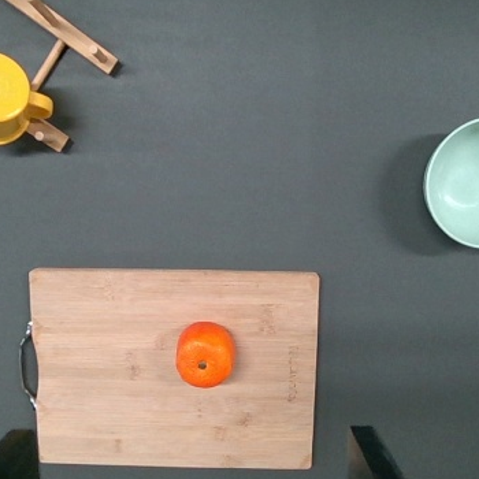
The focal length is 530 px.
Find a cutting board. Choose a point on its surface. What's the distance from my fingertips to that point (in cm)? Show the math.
Where the fingertips would meet: pixel (195, 462), depth ≈ 16.4 cm
Cutting board: pixel (117, 405), depth ≈ 62.9 cm
Ahead = object depth - fingertip depth = 62.9 - 16.4 = 46.5 cm
Right of the fingertips ≈ -12.2 cm
Down from the fingertips ≈ 10.9 cm
Straight-line distance = √(ahead² + right² + down²) = √(46.5² + (-12.2)² + 10.9²) = 49.3 cm
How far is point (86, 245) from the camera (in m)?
0.609
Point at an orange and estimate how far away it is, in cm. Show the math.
Location: (204, 351)
Edge pixels: (205, 322), (205, 386)
Size in pixels = 386 - 322 = 64 px
True size ≈ 7.0 cm
Depth = focal length · true size / size in pixels = 530 · 7.0 / 64 = 58.0 cm
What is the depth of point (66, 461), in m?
0.641
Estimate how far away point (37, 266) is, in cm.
61.3
